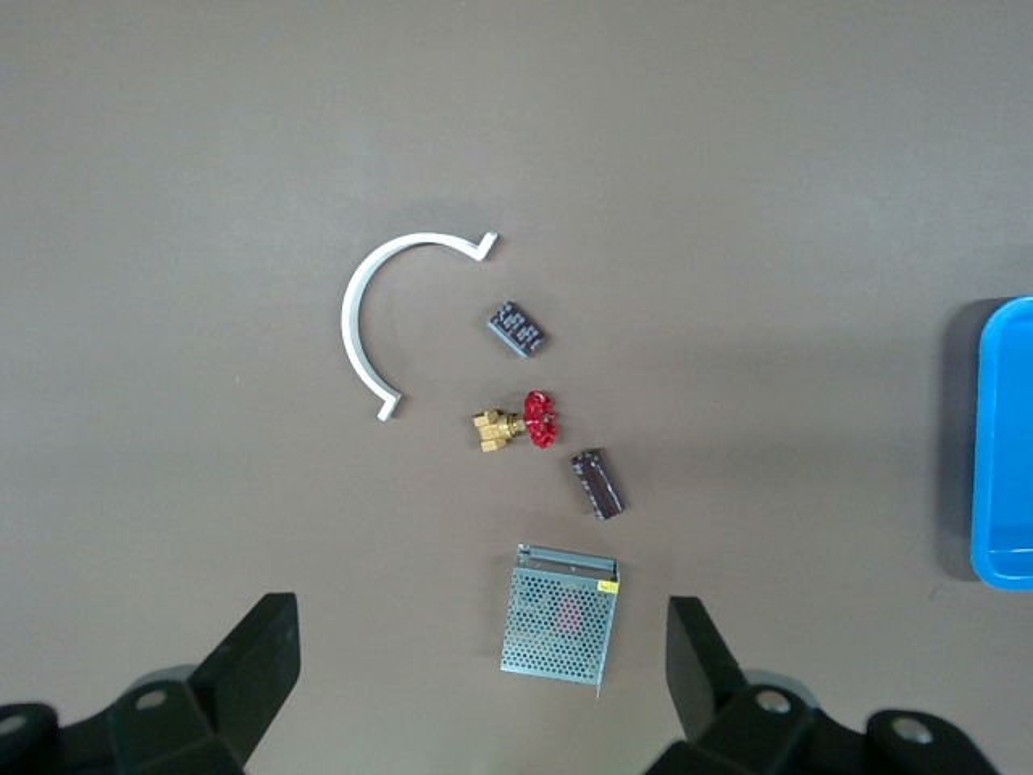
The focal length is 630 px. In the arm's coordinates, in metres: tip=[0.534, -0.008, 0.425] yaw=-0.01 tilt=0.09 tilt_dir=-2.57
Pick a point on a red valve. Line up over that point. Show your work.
Red valve: at (539, 418)
Spot straight below the gripper: (543, 402)
Gap right in the image ≈ -0.003 m
Gap up in the image ≈ -0.013 m
Image right, in the arm's axes = (cos(yaw), sin(yaw)) = (cos(-0.01), sin(-0.01)) = (1.000, -0.010)
Image up, in the arm's axes = (-sin(yaw), cos(yaw)) = (0.010, 1.000)
Move = gap right × image right + gap up × image up = -0.003 × (1.000, -0.010) + (-0.013) × (0.010, 1.000) = (-0.003, -0.013) m
New position = tip + move = (0.534, -0.008) + (-0.003, -0.013) = (0.531, -0.021) m
Length of the move = √((-0.003)² + (-0.013)²) = 0.013 m
Lined up before moving (within 0.02 m)? 0.013 < 0.02, so yes
